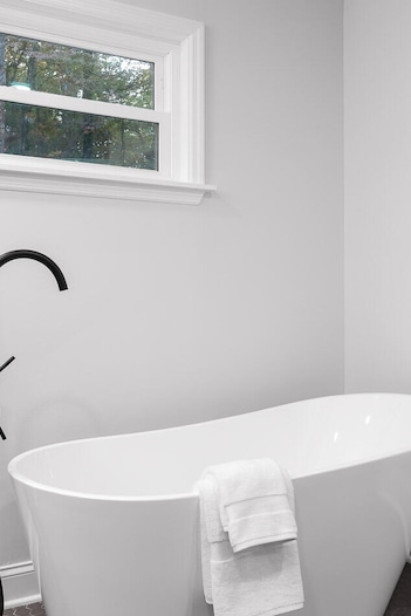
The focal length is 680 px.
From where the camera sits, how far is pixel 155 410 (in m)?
2.74

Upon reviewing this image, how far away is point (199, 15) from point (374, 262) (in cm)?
132

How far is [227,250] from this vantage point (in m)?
2.92

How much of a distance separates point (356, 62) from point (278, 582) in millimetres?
2409

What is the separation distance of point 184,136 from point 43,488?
166 centimetres

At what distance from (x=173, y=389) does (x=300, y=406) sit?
1.75 ft

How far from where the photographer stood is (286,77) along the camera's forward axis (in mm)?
3078

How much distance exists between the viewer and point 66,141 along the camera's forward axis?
8.67ft

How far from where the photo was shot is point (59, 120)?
2628mm

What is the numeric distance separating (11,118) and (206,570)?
69.0 inches

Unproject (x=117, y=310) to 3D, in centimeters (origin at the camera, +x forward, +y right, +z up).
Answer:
(266, -34, -1)

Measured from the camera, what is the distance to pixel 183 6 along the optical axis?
279 cm

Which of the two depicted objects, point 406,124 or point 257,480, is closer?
point 257,480

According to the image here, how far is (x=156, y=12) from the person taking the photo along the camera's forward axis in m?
2.71

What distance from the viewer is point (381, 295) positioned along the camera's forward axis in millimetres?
3060

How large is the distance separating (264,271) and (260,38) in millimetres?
1039

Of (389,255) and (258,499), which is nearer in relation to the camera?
(258,499)

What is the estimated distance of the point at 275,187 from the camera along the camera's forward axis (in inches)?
120

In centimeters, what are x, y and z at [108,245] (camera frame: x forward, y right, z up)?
(263, -38, 24)

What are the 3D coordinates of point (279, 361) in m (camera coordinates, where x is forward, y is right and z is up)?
(3.07, 0.33, -0.24)
